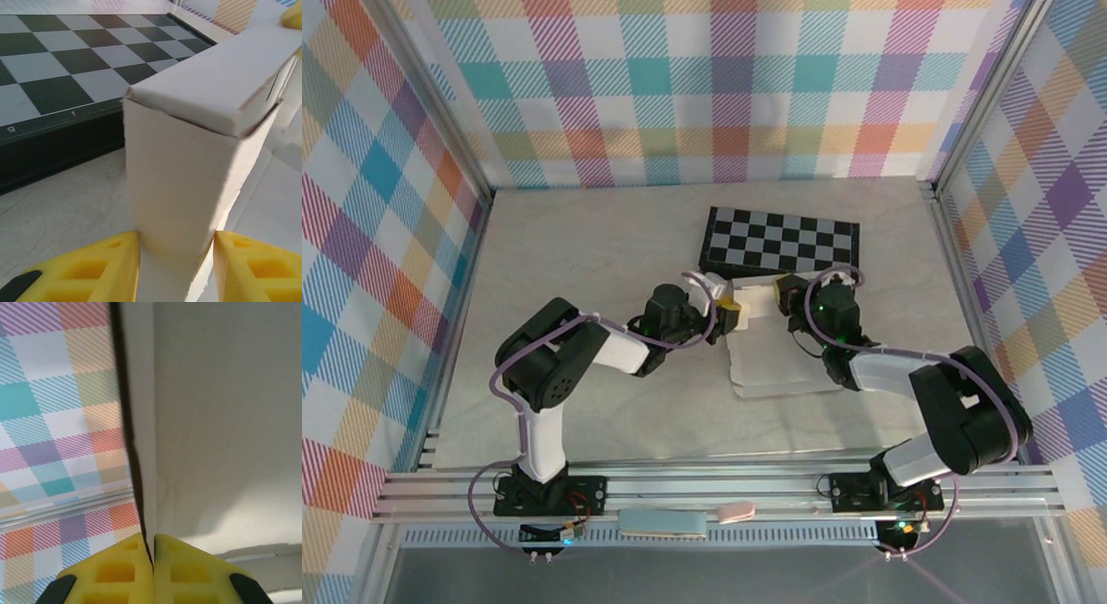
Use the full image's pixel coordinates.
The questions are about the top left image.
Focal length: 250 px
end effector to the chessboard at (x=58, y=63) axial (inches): 6
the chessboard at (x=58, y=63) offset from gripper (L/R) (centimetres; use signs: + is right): -10
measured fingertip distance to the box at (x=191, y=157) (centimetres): 5
